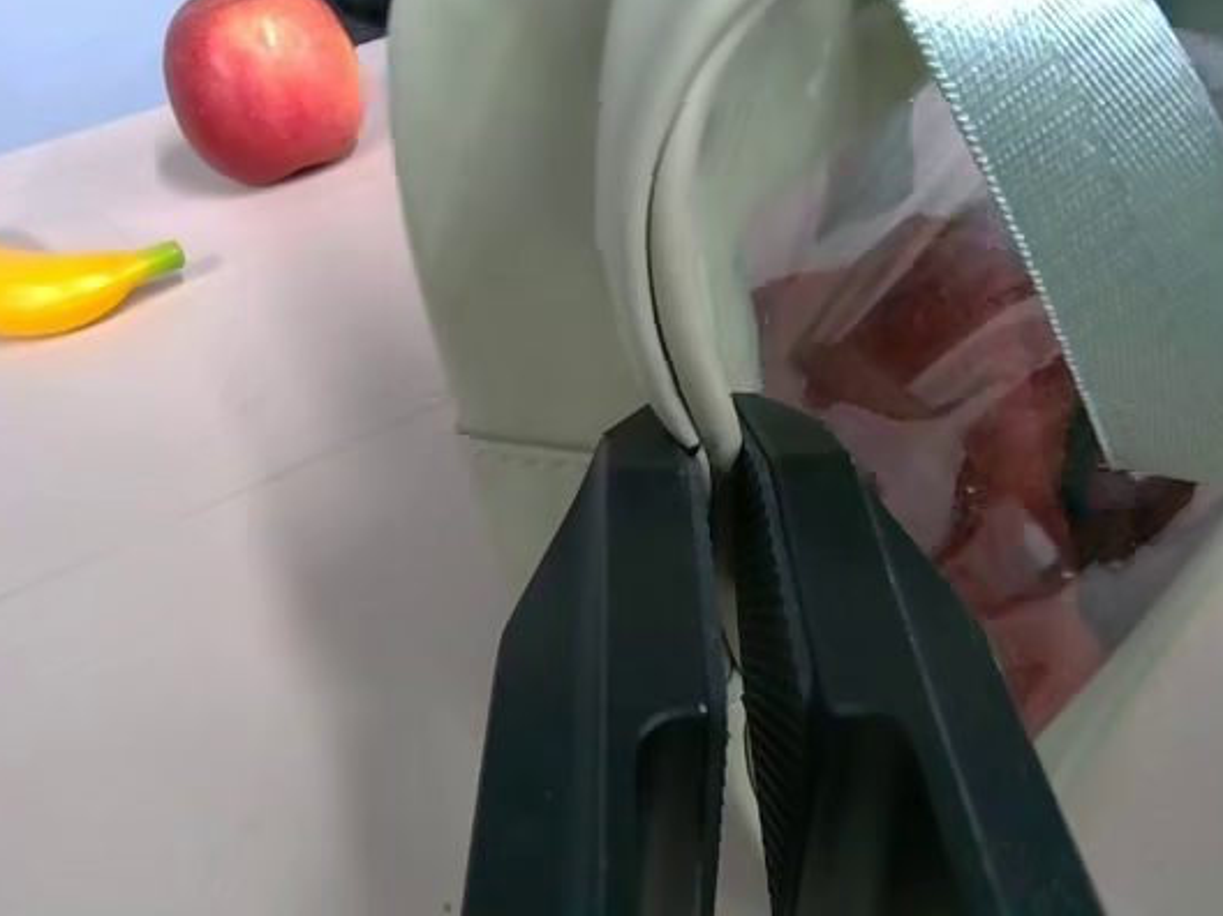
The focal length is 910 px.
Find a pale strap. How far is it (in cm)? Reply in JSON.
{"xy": [1083, 107], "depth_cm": 8.9}
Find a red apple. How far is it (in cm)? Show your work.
Pixel: (260, 54)
Edges: (175, 109), (352, 50)
Span in pixels = √((352 - 175)² + (109 - 50)²) = 187 px
Real span ≈ 8.4 cm
Distance = focal length × real span / span in pixels = 910 × 8.4 / 187 = 40.9 cm
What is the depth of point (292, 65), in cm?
40.3
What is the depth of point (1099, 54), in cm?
8.8
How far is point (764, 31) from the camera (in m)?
0.087
